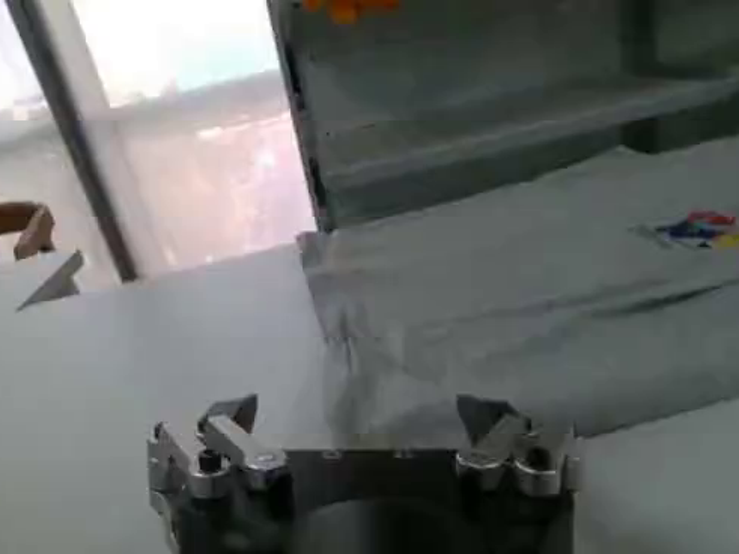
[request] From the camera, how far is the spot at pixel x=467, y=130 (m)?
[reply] 1.15 meters
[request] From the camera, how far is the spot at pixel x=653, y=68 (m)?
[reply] 1.38 meters
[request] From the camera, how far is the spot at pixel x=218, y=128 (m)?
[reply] 1.52 meters
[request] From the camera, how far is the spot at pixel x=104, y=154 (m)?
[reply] 1.52 meters
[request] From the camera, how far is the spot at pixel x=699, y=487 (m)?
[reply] 0.20 meters
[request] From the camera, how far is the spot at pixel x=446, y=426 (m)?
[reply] 0.25 meters
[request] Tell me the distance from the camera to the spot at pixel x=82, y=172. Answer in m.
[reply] 1.52 meters
